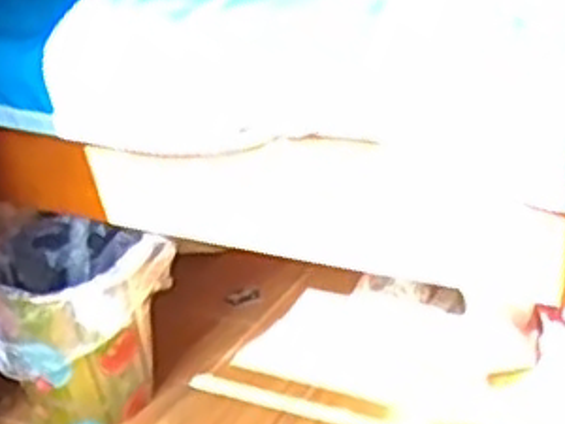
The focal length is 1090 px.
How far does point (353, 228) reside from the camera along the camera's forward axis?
1483mm

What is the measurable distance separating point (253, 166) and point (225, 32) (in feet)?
0.583

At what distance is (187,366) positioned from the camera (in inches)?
62.06

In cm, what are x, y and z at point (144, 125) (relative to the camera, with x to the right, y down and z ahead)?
(-16.8, -10.5, 133.0)

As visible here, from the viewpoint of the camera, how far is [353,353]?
158.0cm

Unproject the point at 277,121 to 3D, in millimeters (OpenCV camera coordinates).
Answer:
(-6, -112, 1346)

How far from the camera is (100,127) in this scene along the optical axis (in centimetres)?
133.2

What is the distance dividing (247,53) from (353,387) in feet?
1.700

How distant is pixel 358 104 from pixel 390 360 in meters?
0.402

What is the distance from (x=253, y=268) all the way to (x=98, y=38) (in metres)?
0.656

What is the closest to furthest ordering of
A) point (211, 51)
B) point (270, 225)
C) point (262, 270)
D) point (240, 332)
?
point (211, 51), point (270, 225), point (240, 332), point (262, 270)

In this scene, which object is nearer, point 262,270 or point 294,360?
point 294,360

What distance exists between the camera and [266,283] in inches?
70.93

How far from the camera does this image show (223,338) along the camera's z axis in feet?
5.374

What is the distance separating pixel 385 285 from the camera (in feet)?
5.228

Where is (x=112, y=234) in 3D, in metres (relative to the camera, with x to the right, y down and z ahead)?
(-0.236, 0.031, 1.525)

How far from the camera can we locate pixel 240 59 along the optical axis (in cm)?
130.9

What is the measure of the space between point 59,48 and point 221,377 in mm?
521

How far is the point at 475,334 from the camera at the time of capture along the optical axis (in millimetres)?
1537

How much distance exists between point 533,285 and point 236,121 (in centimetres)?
49.6

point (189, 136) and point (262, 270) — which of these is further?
point (262, 270)

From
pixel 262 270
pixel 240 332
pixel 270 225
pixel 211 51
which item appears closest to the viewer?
pixel 211 51

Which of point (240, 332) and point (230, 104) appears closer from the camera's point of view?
point (230, 104)
